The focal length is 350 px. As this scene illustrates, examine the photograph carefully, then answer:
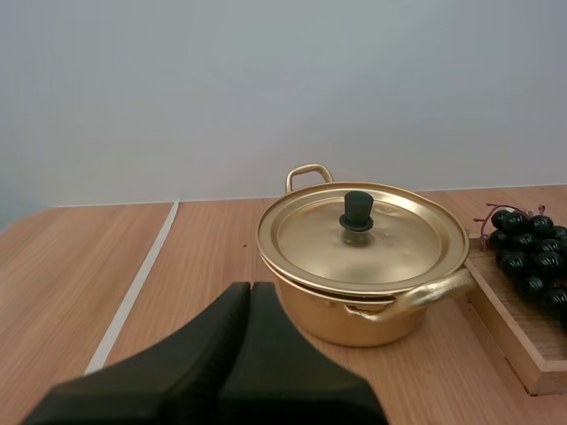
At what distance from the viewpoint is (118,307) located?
0.32 metres

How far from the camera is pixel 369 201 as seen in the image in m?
0.28

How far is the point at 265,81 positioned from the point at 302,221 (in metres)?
0.20

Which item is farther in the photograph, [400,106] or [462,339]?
[400,106]

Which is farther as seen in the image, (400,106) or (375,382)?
(400,106)

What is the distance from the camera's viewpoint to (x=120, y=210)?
1.602 feet

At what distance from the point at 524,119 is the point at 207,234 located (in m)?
0.44

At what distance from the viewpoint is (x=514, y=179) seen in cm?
49.8

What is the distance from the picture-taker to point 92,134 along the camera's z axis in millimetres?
448

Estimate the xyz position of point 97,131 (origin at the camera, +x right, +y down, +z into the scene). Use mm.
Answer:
(-248, -99, 446)

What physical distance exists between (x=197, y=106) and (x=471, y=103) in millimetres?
351

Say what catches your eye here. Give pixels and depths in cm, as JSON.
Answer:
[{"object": "gold pot", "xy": [355, 310], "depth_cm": 23.1}, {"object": "black knob", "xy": [357, 211], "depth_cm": 27.4}]

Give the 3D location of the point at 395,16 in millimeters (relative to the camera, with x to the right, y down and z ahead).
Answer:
(122, -217, 388)

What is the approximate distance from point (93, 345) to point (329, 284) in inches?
8.09

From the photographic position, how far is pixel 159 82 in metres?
0.42

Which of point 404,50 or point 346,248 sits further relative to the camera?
point 404,50

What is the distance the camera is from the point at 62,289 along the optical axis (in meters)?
0.35

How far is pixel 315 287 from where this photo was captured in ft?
0.76
